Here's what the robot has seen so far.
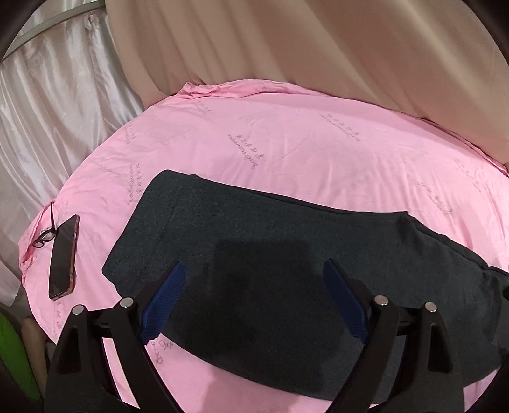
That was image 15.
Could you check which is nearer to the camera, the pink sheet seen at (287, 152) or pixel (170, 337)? Pixel (170, 337).
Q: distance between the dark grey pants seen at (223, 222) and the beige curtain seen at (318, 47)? 38.9 cm.
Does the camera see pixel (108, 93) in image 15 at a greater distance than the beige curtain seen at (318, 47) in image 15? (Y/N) Y.
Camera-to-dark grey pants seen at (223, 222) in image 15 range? 20.0 cm.
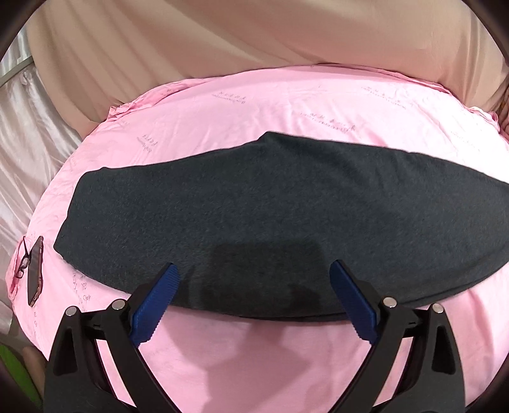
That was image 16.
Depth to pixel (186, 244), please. 17.7 cm.
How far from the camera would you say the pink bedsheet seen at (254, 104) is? 34.1 cm.
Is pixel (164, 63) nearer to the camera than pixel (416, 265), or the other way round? Pixel (416, 265).
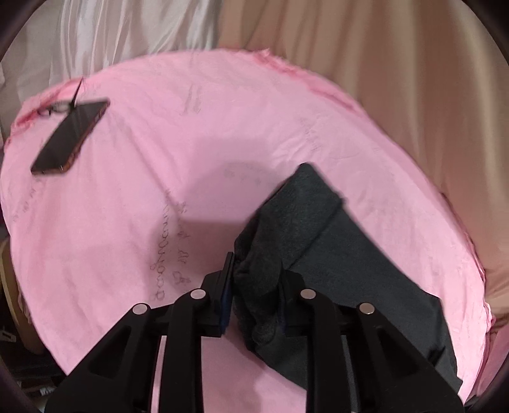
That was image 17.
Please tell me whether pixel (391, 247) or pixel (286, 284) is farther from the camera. Pixel (391, 247).
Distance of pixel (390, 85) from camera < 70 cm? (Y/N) Y.
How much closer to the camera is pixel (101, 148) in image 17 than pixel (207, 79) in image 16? 26.0 cm.
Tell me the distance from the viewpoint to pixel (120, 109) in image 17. 21.9 cm.
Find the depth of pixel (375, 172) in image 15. 26.3 cm.
